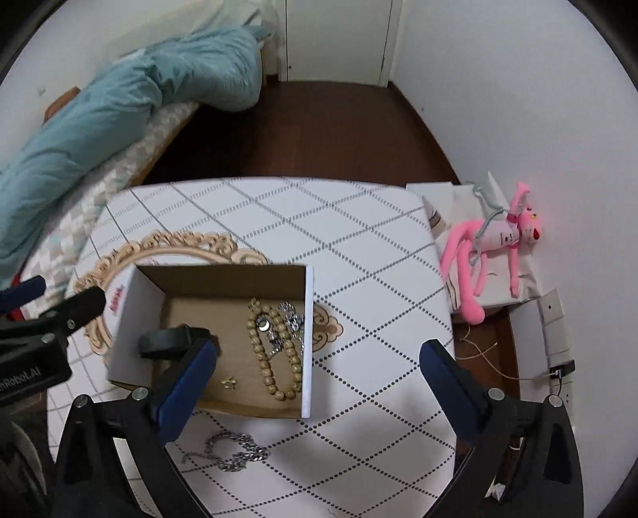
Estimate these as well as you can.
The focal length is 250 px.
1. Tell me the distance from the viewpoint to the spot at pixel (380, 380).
Approximately 0.222 meters.
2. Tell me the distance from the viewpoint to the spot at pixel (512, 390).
Approximately 0.534 meters.
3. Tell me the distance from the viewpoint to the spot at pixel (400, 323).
Approximately 0.251 meters.
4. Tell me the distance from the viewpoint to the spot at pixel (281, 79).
Approximately 1.630 meters.
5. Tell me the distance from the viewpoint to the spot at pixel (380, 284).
Approximately 0.273 meters.
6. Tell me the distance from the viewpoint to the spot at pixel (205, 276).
Approximately 0.215 meters.
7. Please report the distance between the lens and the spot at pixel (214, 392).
Approximately 0.209 meters.
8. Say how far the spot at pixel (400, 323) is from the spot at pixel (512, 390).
Approximately 0.692 meters.
